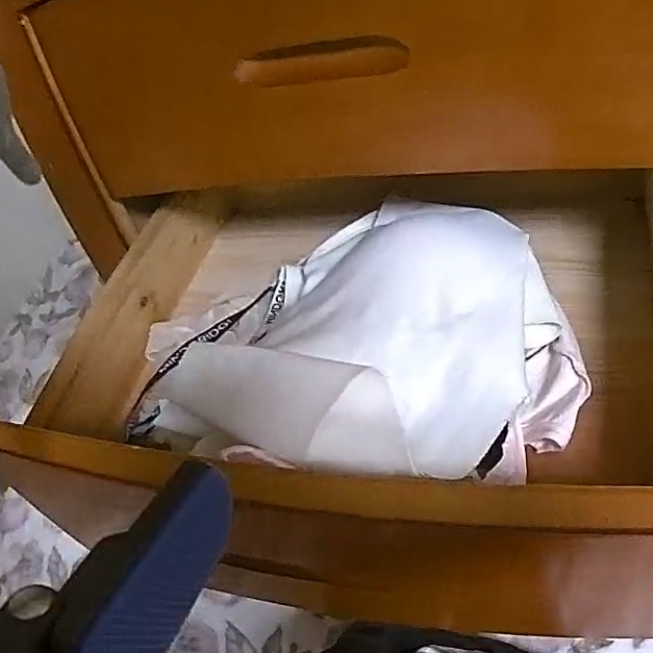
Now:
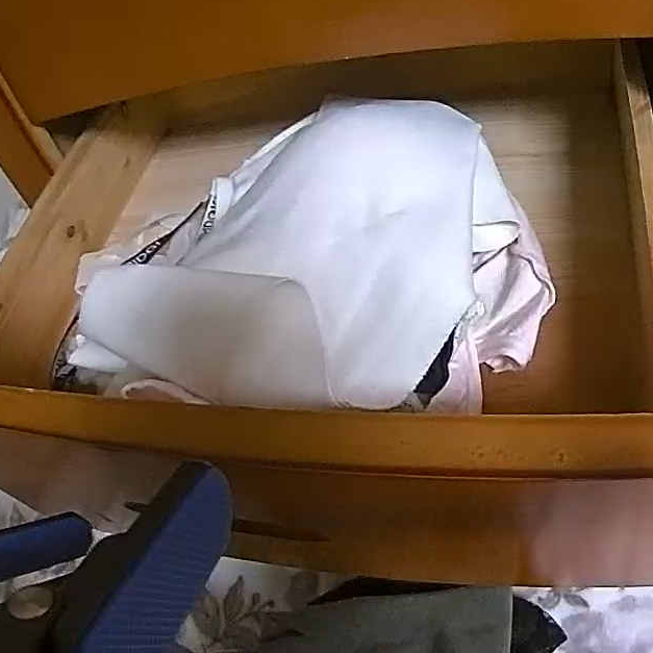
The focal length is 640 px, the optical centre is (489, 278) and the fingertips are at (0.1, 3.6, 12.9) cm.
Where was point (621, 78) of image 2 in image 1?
[652, 198]
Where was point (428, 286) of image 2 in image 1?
[490, 380]
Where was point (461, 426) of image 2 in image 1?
[507, 493]
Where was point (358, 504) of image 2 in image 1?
[409, 557]
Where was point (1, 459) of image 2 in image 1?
[85, 505]
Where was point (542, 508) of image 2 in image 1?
[569, 562]
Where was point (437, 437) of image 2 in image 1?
[484, 501]
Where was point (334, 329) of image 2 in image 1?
[410, 413]
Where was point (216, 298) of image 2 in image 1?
[302, 379]
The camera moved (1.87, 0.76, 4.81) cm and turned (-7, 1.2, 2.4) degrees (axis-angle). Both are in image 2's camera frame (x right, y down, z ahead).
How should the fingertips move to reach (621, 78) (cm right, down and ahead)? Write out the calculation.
Match in image 1: (652, 198)
Lens distortion: too large to triangulate
Estimated depth ≈ 32.7 cm
Right of the camera ≈ 7.1 cm
Down from the camera ≈ -10.7 cm
From the fingertips = (right, down, depth) - fingertips = (7.1, -10.7, 32.7) - (0.1, 3.6, 12.9) = (7.0, -14.3, 19.8) cm
If I closed now, would that point be between the fingertips? no
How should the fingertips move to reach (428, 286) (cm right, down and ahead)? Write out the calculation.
Match in image 1: (490, 380)
Lens distortion: small
Without the rotation = (490, 380) rotated by (7, -1.2, -2.4) degrees = (479, 301)
Parallax in x = 479 - 428 = 51 px
Pixels from centre = 479 - 489 = -10 px
Depth = (focal length * move right - pixels from centre * move ahead) / parallax = (640 * 1.87 - (-10) * 4.81) / 51 = (1196.8 - (-48.1)) / 51 = 1244.9 / 51 = 24.4 cm
Right of the camera = (x - centre x) * depth / focal length = (428 - 489) * 24.4 / 640 = -2.3 cm
Down from the camera = (y - centre y) * depth / focal length = (286 - 278) * 24.4 / 640 = 0.3 cm
From the fingertips = (right, down, depth) - fingertips = (-2.3, 0.3, 24.4) - (0.1, 3.6, 12.9) = (-2.4, -3.3, 11.5) cm
If I closed now, would that point be between the fingertips? no
